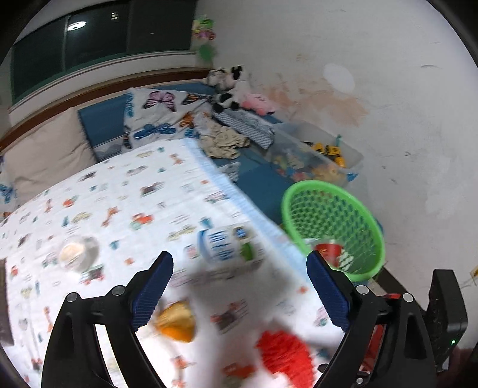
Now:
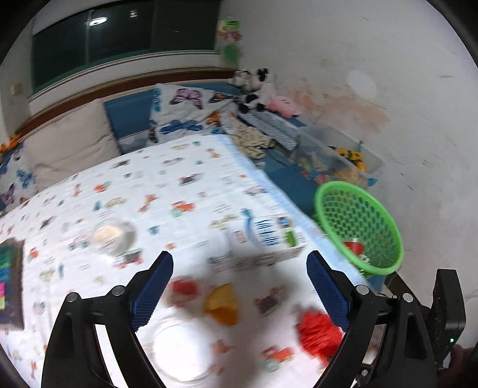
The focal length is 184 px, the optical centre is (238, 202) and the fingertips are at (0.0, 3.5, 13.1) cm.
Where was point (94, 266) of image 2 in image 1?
[64, 282]
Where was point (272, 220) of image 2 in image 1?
[228, 231]
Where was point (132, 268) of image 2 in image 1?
[96, 283]
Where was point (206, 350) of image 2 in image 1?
[165, 366]
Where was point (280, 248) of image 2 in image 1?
[235, 262]
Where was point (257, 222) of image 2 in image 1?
[211, 234]
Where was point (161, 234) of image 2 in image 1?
[121, 248]
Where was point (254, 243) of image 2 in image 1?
[206, 258]
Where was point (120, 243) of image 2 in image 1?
[84, 259]
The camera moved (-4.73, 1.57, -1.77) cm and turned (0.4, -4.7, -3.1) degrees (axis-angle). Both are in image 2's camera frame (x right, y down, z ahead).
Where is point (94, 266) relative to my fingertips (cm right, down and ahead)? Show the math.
Same point in image 1: (64, 282)
Lens distortion: too large to triangulate
Depth ≈ 21.7 cm
Right of the camera ≈ -23.3 cm
Down from the camera ≈ 10.3 cm
Offset = (right, down, depth) - fingertips = (-23.3, 10.3, 21.7) - (0.0, 3.5, 13.1) = (-23.3, 6.8, 8.6) cm
Would the fingertips close on that exact spot? no
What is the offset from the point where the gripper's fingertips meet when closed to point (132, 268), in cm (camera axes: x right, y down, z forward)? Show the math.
Same point in image 1: (96, 283)
Lens distortion: too large to triangulate
Depth ≈ 23.2 cm
Right of the camera ≈ -16.0 cm
Down from the camera ≈ 9.8 cm
Offset = (right, down, depth) - fingertips = (-16.0, 9.8, 23.2) - (0.0, 3.5, 13.1) = (-16.0, 6.3, 10.1) cm
Would the fingertips close on that exact spot? no
